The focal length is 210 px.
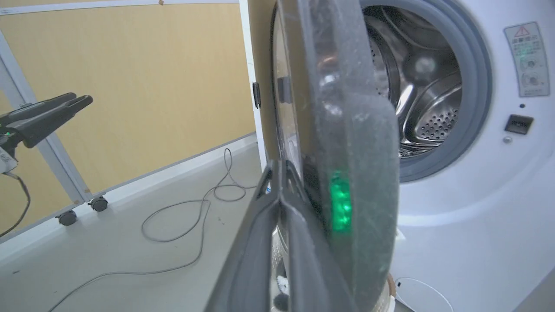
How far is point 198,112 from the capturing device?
110.8 cm

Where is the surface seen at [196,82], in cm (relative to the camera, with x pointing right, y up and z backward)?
(-39.5, 35.7, -104.3)

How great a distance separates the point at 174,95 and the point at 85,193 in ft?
1.865

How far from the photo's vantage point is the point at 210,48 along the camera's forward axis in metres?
1.029

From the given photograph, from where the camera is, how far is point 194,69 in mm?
1011

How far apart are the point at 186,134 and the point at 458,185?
1095 mm

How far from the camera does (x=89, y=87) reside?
762 millimetres

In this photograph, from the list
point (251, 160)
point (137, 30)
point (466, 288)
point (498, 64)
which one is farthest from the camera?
point (251, 160)

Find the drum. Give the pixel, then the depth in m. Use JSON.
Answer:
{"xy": [416, 95], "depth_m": 0.638}

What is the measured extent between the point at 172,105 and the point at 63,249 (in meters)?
0.701

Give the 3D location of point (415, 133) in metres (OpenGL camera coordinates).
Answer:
(0.445, 0.070, -0.666)

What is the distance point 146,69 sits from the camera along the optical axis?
0.874 m

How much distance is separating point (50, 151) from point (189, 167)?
22.12 inches

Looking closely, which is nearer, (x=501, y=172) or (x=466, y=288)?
(x=501, y=172)

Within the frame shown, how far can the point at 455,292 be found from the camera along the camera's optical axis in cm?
38.3

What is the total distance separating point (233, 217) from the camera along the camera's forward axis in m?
0.821

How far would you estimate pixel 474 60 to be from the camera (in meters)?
0.250

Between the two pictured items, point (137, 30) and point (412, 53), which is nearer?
point (412, 53)
